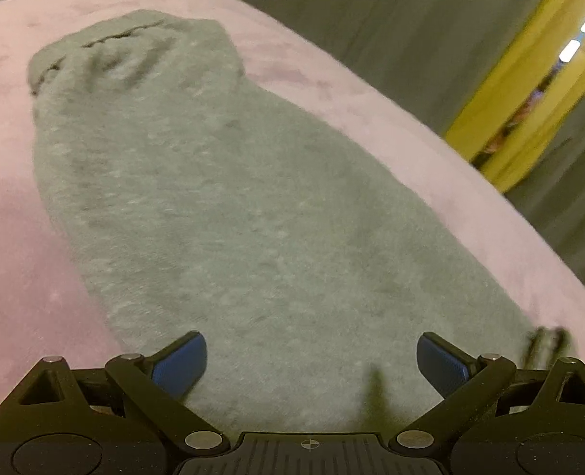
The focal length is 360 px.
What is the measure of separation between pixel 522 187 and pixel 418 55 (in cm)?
54.7

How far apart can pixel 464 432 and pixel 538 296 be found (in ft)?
1.269

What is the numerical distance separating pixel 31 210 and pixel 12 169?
4.2 cm

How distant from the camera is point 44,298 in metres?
0.151

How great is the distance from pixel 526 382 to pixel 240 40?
457 millimetres

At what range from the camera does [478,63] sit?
2.926 ft

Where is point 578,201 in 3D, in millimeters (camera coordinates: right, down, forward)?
(919, -127, 884)

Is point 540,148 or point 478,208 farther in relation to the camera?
point 540,148

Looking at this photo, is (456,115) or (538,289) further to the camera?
(456,115)

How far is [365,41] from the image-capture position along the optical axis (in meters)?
1.066

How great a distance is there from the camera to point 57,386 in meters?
0.072

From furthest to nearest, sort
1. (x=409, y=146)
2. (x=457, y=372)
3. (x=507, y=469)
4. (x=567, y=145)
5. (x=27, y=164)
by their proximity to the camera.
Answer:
(x=567, y=145), (x=409, y=146), (x=27, y=164), (x=457, y=372), (x=507, y=469)

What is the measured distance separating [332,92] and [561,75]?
0.855 metres

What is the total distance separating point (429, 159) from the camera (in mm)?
418

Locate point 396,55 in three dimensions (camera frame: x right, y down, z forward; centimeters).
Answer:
(33.1, -60.0, 103.1)

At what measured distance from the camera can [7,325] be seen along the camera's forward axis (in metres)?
0.134

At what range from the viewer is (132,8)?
1.221 ft

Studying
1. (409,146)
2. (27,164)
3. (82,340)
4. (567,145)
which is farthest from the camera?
(567,145)

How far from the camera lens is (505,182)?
3.359ft

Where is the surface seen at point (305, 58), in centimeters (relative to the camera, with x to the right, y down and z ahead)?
(1.5, -24.6, 44.9)

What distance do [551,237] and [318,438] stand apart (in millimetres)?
1276

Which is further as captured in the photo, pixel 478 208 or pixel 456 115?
pixel 456 115

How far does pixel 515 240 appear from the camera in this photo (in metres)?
0.407
